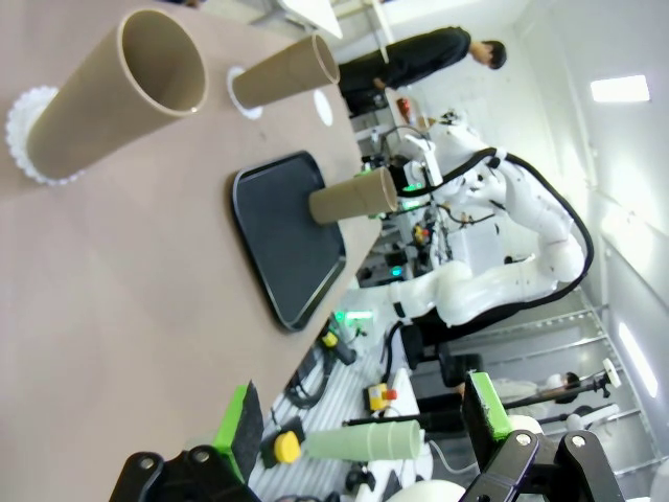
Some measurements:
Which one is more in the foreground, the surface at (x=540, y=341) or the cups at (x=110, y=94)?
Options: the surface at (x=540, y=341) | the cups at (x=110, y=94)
the cups at (x=110, y=94)
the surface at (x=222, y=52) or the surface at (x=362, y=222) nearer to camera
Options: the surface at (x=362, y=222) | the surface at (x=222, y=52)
the surface at (x=222, y=52)
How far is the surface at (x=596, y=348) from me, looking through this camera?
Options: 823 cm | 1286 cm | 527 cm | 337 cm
337 cm
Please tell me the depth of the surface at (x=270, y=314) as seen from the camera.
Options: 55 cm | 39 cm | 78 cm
55 cm
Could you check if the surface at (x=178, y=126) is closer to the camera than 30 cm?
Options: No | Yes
No
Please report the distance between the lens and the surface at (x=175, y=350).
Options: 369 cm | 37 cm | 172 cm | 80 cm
37 cm
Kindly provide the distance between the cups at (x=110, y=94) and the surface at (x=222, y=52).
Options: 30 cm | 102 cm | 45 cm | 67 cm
45 cm
